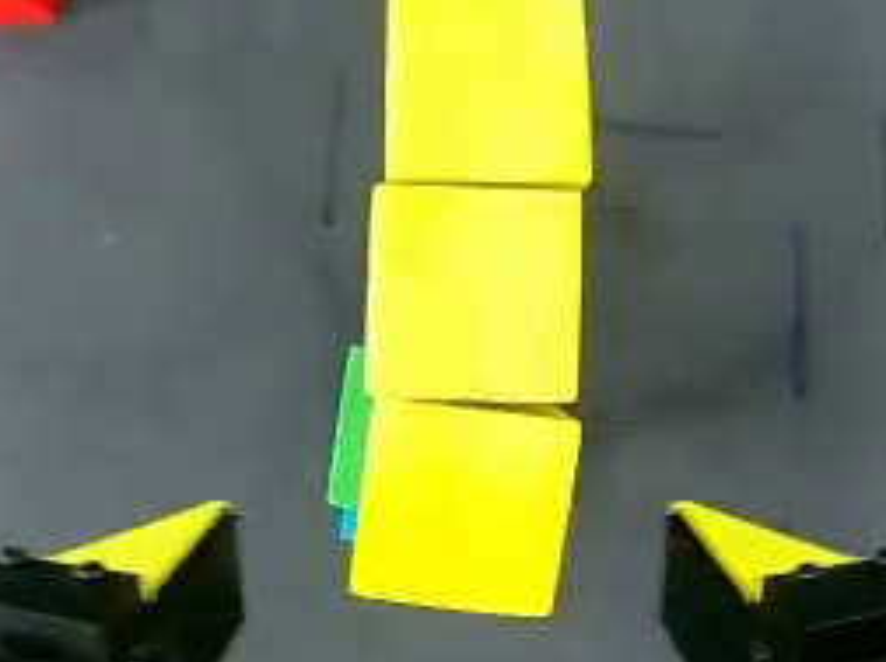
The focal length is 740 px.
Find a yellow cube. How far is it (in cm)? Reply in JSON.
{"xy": [481, 57], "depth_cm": 10.7}
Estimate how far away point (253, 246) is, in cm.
19.1
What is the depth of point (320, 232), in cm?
19.2
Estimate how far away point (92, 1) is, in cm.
19.7
